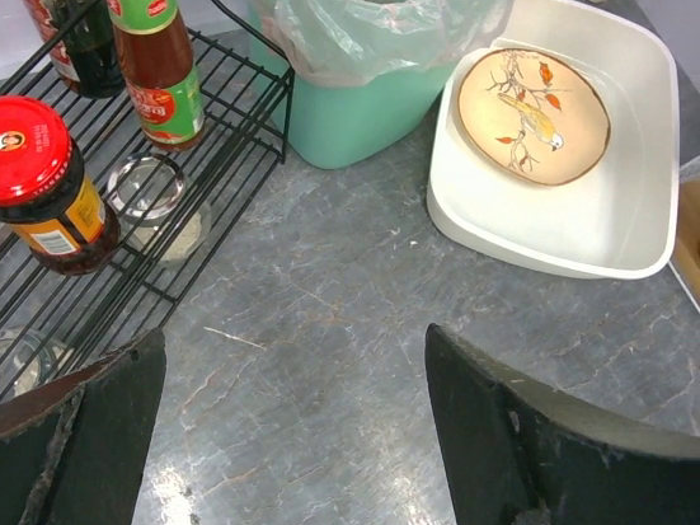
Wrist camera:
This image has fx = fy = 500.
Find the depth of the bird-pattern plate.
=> 0.641m.
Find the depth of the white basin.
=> 0.609m.
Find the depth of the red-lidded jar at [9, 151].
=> 0.265m.
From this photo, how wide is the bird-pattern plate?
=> 0.195m.
